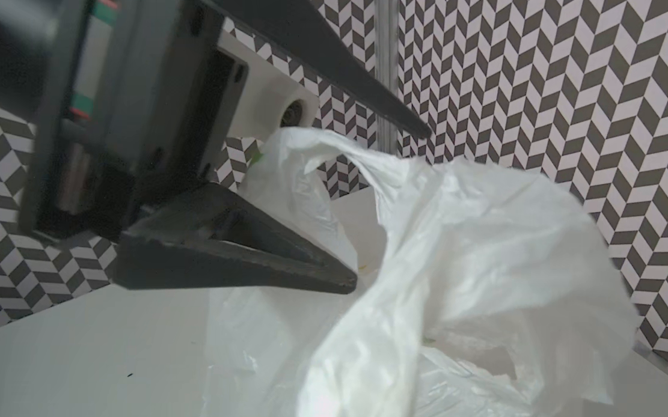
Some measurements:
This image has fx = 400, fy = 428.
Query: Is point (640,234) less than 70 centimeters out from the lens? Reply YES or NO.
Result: YES
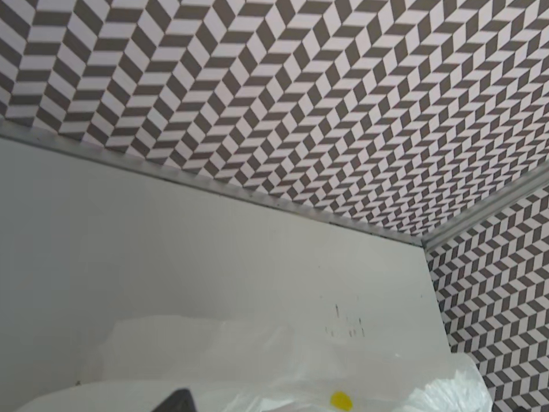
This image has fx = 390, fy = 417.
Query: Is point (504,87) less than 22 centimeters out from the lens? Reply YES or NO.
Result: NO
